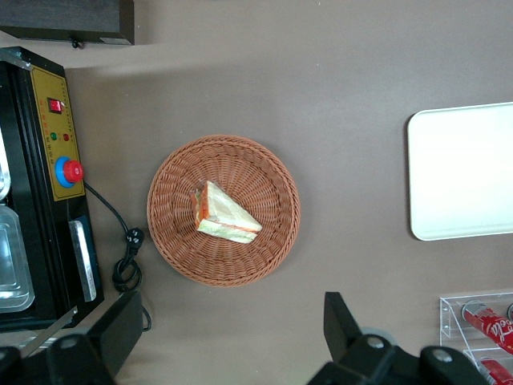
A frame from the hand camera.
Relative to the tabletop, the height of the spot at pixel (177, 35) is 0 in.
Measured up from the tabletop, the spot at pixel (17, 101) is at 6 in.
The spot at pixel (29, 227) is 6 in above the tabletop.
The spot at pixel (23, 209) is 6 in above the tabletop.
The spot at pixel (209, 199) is 4 in above the tabletop.
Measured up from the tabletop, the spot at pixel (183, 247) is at 1 in.
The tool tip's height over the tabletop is 19 in.
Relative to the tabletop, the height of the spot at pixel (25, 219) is 6 in.
